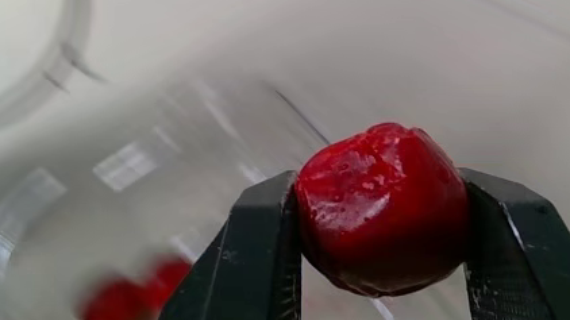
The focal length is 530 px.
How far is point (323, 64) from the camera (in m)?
0.36
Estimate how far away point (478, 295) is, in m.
0.09
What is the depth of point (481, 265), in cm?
8.4
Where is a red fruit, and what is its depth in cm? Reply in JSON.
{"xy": [381, 197], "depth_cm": 8.1}
